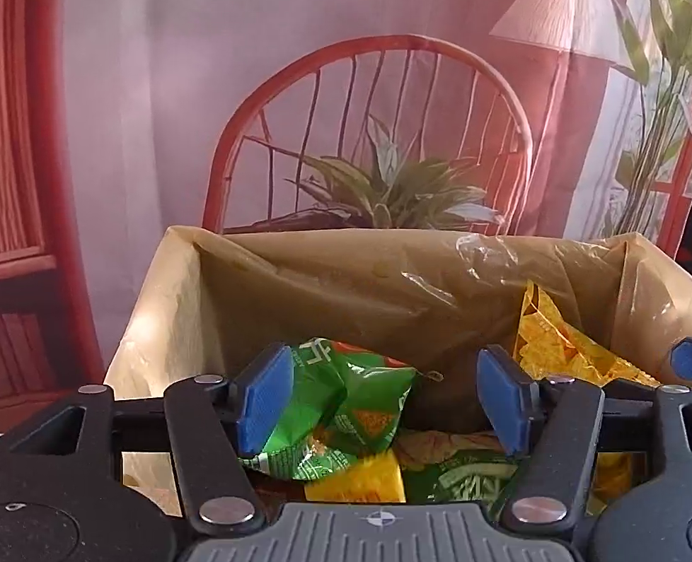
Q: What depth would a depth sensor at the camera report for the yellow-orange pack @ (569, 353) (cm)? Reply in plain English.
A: The yellow-orange pack @ (569, 353) lies at roughly 27.9 cm from the camera.
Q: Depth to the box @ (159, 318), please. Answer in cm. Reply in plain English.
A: From the viewpoint of this photo, the box @ (159, 318) is 21.2 cm away.
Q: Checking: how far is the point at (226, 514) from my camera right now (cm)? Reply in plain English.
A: Measured from the camera, the point at (226, 514) is 6.3 cm away.
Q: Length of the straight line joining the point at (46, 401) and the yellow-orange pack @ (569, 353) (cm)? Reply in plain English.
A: The straight-line distance between the point at (46, 401) and the yellow-orange pack @ (569, 353) is 51.1 cm.
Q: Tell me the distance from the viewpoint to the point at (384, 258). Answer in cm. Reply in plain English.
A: The camera sees the point at (384, 258) at a depth of 30.0 cm.
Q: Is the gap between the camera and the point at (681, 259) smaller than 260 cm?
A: Yep.
